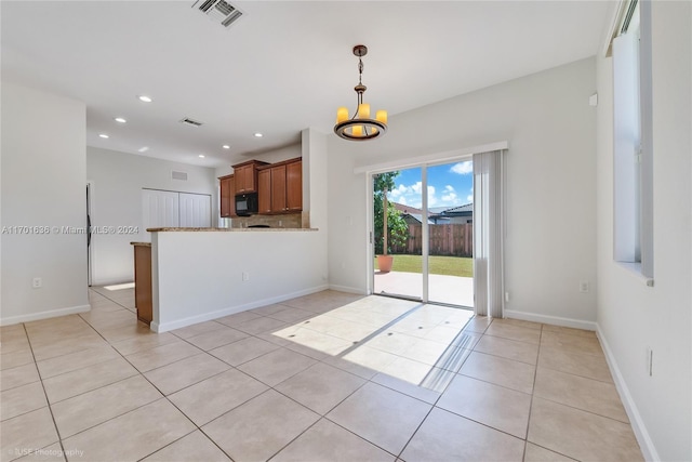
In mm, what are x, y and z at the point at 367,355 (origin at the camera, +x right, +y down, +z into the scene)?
(186, 1096, 2424)

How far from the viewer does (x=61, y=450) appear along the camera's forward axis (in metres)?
1.38

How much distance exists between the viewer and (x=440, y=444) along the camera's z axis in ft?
4.65

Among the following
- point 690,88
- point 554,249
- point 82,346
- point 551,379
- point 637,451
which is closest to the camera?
point 690,88

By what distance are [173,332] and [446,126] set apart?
14.0 feet

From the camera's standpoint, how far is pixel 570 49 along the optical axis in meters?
2.79

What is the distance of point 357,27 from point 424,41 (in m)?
0.67

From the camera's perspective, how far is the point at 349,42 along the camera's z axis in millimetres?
2652

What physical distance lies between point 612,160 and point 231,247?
13.2ft

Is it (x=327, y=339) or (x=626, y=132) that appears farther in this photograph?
(x=327, y=339)

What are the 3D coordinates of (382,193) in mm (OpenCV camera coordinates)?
(619, -647, 4699)

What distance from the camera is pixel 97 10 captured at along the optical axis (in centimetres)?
223

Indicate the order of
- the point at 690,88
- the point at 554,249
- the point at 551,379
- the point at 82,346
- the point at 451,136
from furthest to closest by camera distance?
1. the point at 451,136
2. the point at 554,249
3. the point at 82,346
4. the point at 551,379
5. the point at 690,88

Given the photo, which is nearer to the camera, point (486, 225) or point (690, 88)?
point (690, 88)

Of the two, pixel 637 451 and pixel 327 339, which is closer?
pixel 637 451

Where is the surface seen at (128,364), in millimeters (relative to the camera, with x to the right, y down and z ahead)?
(-1811, 1105, 2285)

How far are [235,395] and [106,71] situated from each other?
371cm

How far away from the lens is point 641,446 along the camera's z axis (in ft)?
4.47

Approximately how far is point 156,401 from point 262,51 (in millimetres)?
3120

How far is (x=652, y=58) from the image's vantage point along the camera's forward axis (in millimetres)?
1337

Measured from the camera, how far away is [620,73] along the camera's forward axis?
207 cm

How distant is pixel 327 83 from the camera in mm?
3439

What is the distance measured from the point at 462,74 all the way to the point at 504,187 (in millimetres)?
1436
